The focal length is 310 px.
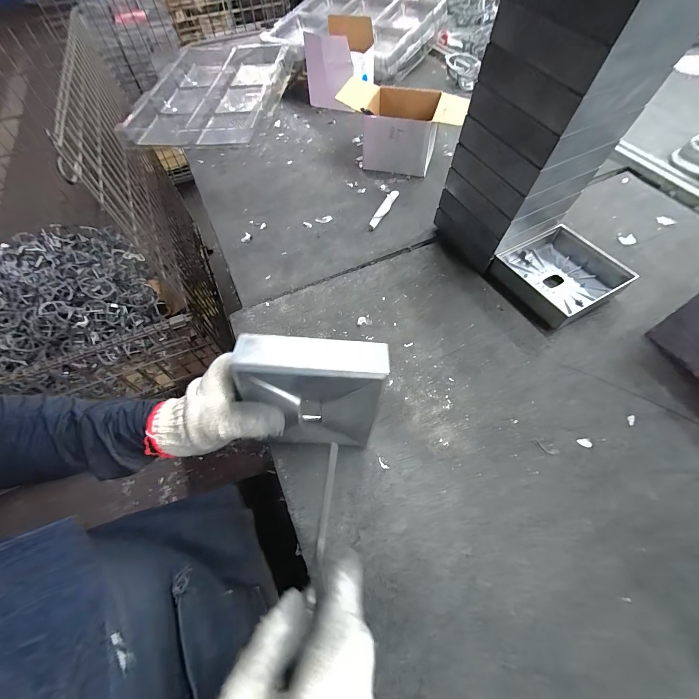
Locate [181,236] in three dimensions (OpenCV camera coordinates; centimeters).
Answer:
(-69.9, -46.9, 129.1)

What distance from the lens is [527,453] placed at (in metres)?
0.35

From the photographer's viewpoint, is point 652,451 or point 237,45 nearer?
point 652,451

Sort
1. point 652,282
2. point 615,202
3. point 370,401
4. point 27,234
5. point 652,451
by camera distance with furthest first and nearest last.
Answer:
point 27,234, point 615,202, point 652,282, point 652,451, point 370,401

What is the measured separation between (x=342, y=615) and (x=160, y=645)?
192 millimetres

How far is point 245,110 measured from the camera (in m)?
0.77

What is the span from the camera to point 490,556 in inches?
11.77

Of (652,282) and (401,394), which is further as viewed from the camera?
(652,282)

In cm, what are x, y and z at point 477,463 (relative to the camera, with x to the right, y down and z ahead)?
(14.1, 12.6, 34.4)

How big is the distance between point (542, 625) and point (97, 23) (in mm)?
2502

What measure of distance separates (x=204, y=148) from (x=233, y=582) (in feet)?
2.79

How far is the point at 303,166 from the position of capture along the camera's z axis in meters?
0.67

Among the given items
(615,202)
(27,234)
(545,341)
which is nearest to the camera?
(545,341)

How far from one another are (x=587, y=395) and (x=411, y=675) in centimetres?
34.7

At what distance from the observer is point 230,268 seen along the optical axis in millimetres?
512

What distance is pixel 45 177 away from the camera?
1247 millimetres

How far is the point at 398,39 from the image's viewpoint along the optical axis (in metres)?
0.81

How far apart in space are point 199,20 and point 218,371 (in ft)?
8.95

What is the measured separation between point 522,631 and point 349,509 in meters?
0.18

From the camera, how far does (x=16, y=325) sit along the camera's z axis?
108.9 centimetres

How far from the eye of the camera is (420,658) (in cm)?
26.2

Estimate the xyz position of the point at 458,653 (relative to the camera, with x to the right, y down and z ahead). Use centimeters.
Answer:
(9.3, 25.9, 26.5)

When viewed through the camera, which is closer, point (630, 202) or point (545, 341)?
point (545, 341)
